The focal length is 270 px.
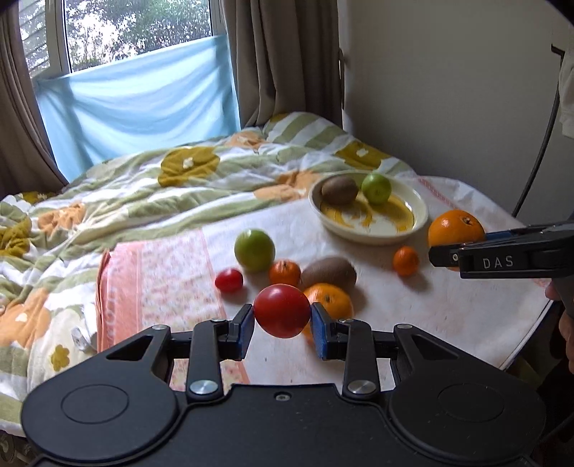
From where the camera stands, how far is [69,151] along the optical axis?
3.668 ft

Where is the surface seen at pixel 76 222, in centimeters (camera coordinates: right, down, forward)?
(-76.3, -9.9, 77.0)

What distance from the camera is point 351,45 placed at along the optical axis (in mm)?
1114

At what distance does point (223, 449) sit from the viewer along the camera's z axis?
4.2 cm

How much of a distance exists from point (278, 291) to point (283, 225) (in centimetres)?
28.9

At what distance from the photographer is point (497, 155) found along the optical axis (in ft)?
2.206

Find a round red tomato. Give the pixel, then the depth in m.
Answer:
(281,310), 0.136 m

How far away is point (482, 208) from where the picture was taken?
407 millimetres

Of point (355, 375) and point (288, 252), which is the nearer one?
point (355, 375)

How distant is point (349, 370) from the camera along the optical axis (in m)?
0.071

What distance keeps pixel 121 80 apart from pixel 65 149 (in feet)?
1.703

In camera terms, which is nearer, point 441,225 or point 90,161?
point 441,225

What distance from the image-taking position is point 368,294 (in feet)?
1.031

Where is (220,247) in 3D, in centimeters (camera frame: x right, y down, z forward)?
(-9.3, -0.3, 39.2)

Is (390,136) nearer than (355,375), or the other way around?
(355,375)

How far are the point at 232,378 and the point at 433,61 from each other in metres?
1.202

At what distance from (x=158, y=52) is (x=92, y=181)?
2.538 ft

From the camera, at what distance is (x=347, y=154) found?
1.030 metres
